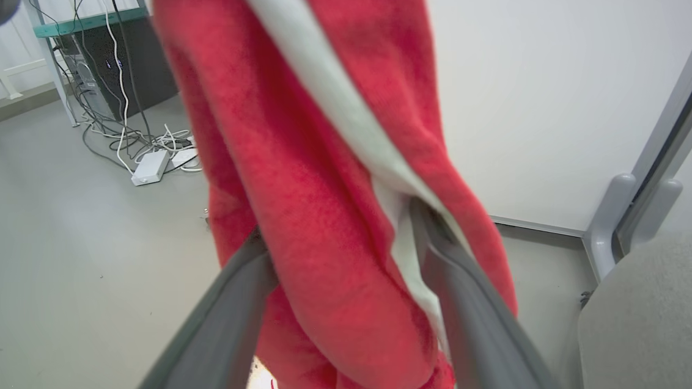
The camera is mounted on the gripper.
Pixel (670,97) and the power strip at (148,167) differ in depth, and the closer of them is pixel (670,97).
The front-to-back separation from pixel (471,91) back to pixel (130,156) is 719 mm.
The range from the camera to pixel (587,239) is 643 mm.
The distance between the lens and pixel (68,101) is 1601 mm.
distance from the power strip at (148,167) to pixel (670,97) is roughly 1485 mm
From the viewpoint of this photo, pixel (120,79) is 1527 mm away.
